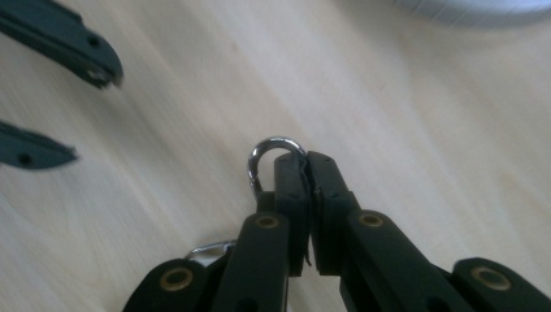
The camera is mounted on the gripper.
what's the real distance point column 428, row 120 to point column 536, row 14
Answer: Best guess: 0.066 m.
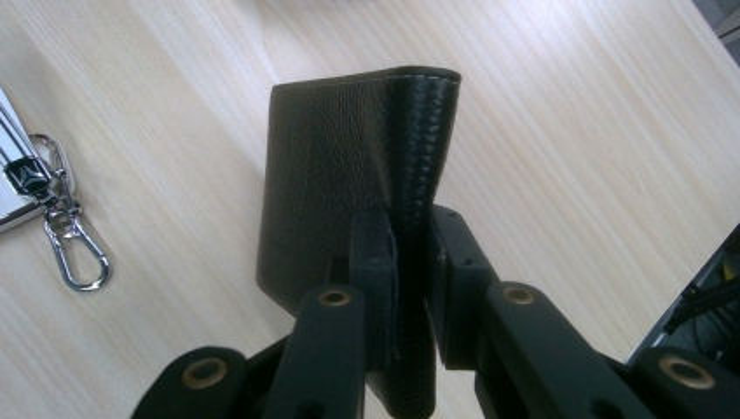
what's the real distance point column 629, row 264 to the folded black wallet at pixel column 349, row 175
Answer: Best guess: 0.246 m.
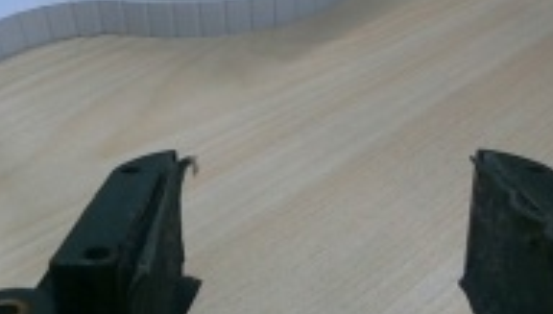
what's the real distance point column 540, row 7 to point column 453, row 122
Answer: Best guess: 0.095 m.
